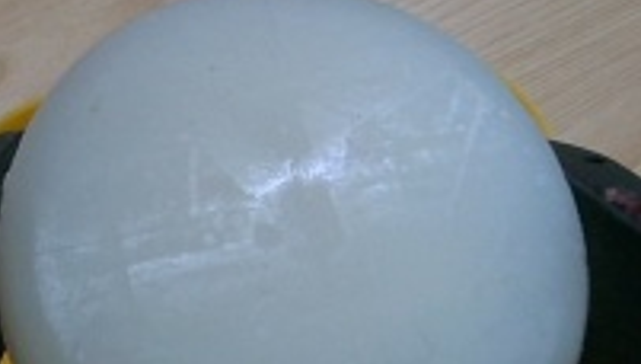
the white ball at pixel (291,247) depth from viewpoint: 6.5 centimetres
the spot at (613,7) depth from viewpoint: 23.2 centimetres
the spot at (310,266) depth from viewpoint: 6.5 centimetres
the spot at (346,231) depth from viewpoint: 6.7 centimetres
